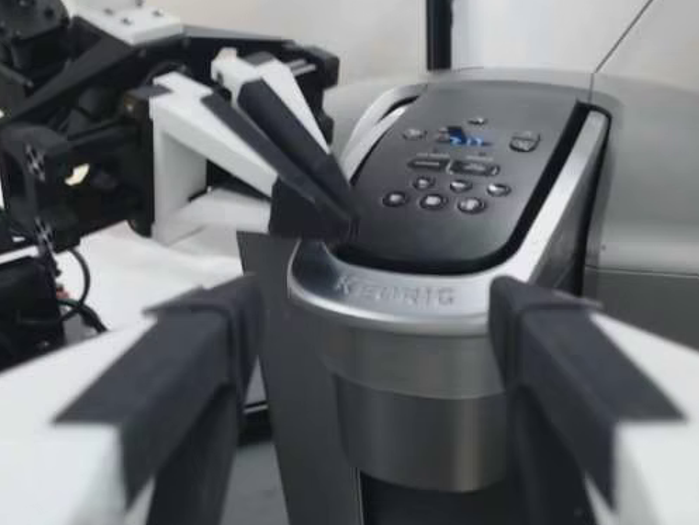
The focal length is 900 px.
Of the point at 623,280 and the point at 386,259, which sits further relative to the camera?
the point at 623,280

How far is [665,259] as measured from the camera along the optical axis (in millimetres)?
377

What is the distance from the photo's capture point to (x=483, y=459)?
36.2 cm

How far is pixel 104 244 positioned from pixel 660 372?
1070mm

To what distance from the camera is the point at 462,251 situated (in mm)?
329

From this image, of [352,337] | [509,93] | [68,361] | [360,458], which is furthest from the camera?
[509,93]

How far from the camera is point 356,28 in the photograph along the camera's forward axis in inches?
36.70

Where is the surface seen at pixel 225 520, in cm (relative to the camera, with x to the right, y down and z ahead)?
(-9.0, 18.8, 64.7)

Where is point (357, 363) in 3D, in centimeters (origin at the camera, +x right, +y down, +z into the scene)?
(0.3, 3.8, 33.8)

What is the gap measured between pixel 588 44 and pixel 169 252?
1.945 feet

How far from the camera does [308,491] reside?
1.675ft

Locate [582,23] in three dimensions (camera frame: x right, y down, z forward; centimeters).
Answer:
(16.6, -17.0, 64.2)

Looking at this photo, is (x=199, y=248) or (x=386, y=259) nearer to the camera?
(x=386, y=259)

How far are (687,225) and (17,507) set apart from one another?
361mm

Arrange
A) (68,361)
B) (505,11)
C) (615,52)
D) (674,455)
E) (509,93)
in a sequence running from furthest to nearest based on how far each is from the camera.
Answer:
1. (505,11)
2. (615,52)
3. (509,93)
4. (68,361)
5. (674,455)

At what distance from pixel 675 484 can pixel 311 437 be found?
0.435 meters

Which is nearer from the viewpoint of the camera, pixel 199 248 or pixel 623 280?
pixel 623 280

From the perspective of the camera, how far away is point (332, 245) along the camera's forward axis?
348 millimetres

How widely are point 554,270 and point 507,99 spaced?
126 millimetres

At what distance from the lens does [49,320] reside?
68.8cm

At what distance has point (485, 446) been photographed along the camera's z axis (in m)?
0.358

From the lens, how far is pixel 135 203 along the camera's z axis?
33.9 cm

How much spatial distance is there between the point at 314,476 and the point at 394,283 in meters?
0.213
